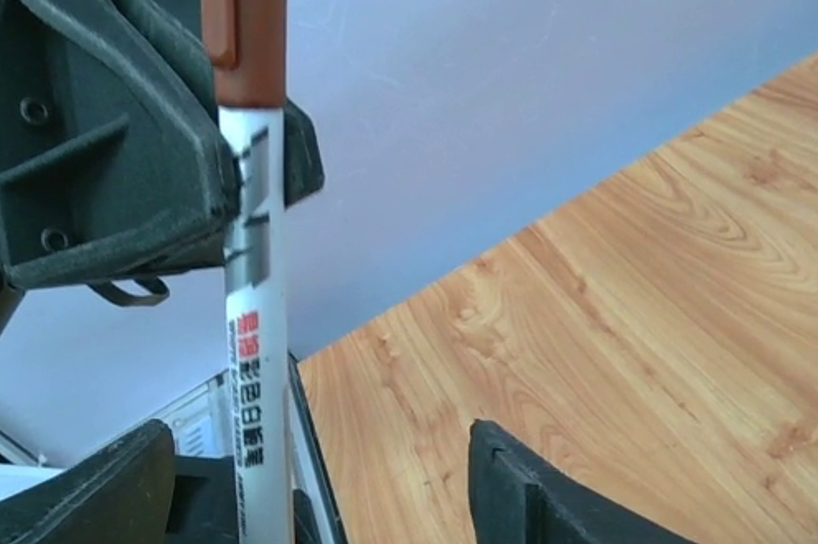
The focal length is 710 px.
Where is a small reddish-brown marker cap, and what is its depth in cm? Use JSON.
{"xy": [239, 73], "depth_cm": 10.6}
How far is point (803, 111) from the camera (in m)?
0.59
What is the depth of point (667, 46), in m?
0.66
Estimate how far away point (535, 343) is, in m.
0.57
